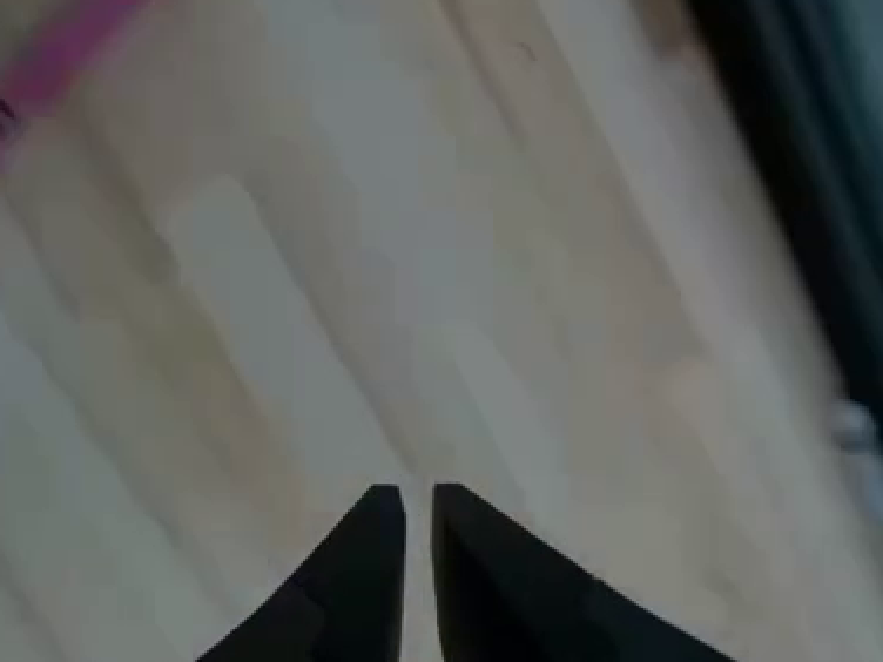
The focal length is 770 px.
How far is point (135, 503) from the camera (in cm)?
17.8
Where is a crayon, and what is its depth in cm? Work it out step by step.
Position in the image: (62, 55)
Opposite edges: (25, 37), (71, 81)
Apparent span = √((71 − 25)² + (81 − 37)²) = 64 px
True span ≈ 1.3 cm
Distance from the camera = focal length × true span ÷ apparent span = 770 × 1.3 ÷ 64 = 15.6 cm
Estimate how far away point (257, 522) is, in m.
0.186
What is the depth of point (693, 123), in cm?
21.4
